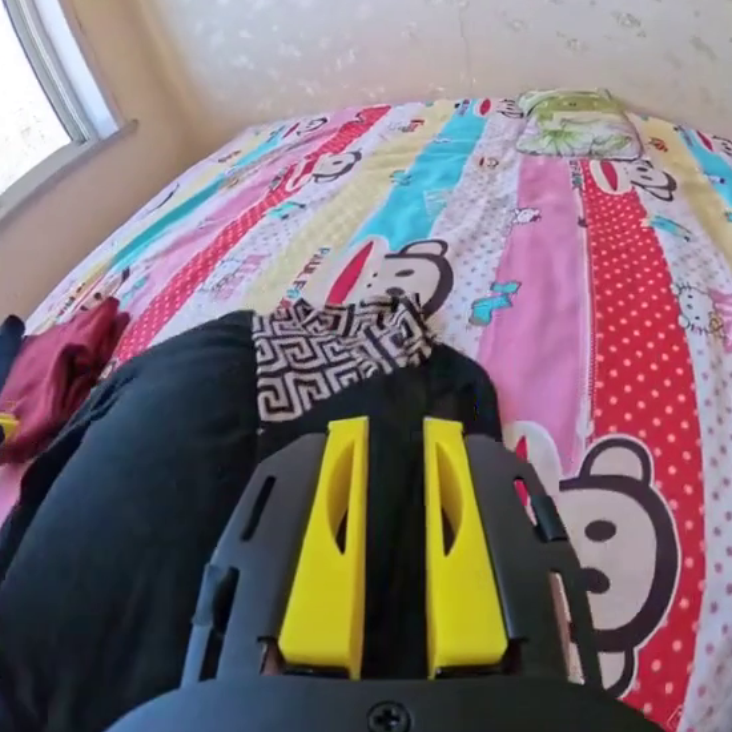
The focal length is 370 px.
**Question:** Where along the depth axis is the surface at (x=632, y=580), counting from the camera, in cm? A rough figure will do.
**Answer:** around 17cm

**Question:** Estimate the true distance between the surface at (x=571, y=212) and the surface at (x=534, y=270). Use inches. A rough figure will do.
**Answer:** around 7in

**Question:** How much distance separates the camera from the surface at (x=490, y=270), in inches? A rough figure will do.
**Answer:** around 16in

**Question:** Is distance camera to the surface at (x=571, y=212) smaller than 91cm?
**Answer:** yes

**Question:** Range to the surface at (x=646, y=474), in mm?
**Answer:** around 214mm

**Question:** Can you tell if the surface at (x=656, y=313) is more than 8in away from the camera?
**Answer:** yes

